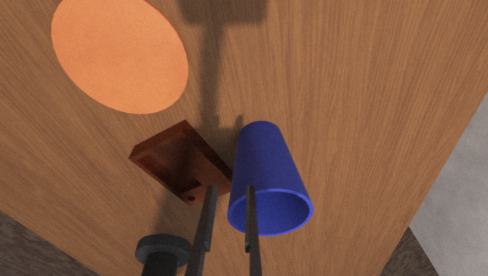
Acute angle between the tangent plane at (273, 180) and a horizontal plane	84 degrees
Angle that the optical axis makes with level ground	50 degrees
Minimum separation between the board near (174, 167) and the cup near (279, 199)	1.1in
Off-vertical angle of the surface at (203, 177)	90 degrees
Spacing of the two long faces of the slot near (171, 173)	1.3in
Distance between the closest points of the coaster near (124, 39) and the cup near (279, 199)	2.7in
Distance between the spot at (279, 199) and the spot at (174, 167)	4.7in
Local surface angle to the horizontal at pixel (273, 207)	84 degrees
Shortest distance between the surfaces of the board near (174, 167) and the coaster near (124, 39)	0.8in
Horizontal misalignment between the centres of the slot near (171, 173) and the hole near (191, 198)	1.9in
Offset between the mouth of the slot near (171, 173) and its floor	0.4in
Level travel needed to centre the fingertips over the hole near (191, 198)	5.3in
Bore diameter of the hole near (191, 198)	0.4in
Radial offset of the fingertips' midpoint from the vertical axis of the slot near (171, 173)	4.1in
